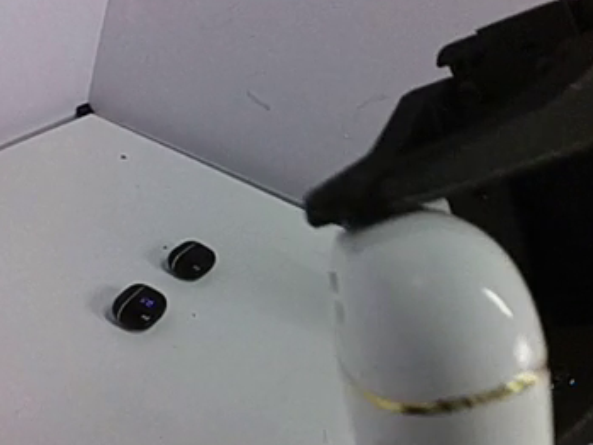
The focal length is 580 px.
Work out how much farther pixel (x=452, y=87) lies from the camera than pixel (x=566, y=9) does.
Roughly 1.0 inches farther from the camera.
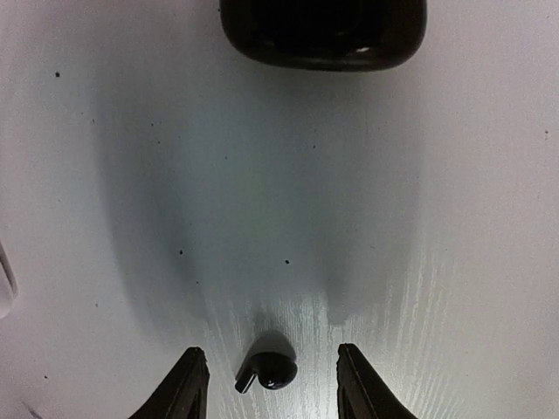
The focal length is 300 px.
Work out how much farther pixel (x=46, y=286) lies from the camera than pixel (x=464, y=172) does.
Roughly 1.0 inches farther from the camera.
